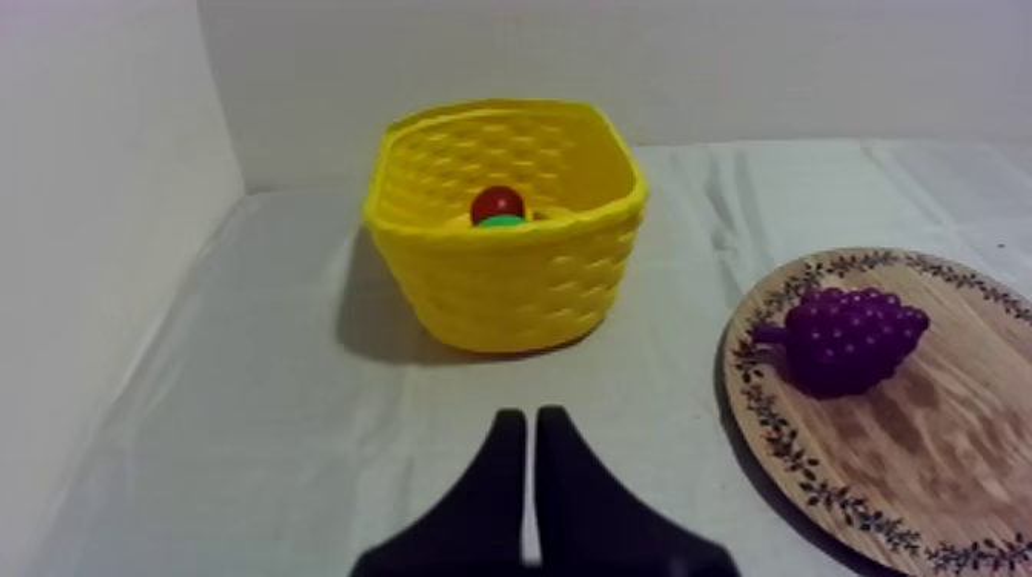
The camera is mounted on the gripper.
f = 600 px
The basket at pixel column 507, row 284 — how wide is it in reality?
I'd estimate 17.6 cm.
Distance between the basket at pixel column 507, row 284 and the grapes at pixel column 848, row 338 please
About 22.6 cm apart.
Can you tell how far the basket at pixel column 507, row 284 is from the camera?
The depth is 37.9 cm.
Could you estimate how far the grapes at pixel column 848, row 338 is from the camera?
Approximately 34.1 cm.
